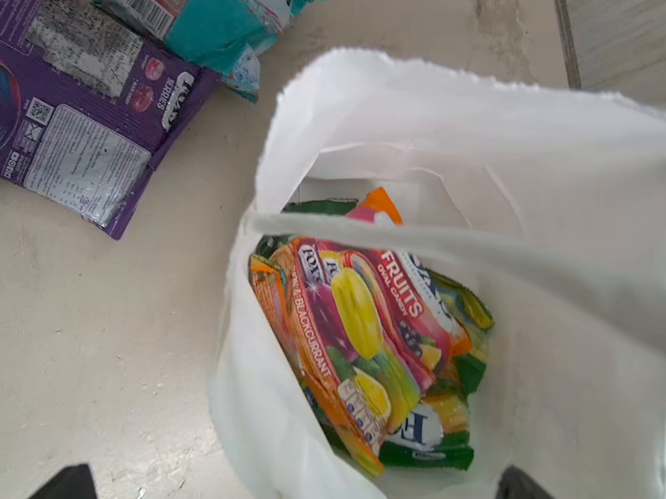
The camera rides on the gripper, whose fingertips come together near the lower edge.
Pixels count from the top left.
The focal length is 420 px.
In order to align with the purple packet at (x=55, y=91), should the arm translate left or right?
Left, judging by the image.
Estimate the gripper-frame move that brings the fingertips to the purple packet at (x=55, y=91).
Move the gripper 14.3 centimeters left, 5.5 centimeters up and 21.4 centimeters forward.
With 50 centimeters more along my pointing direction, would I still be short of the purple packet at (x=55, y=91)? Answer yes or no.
No.
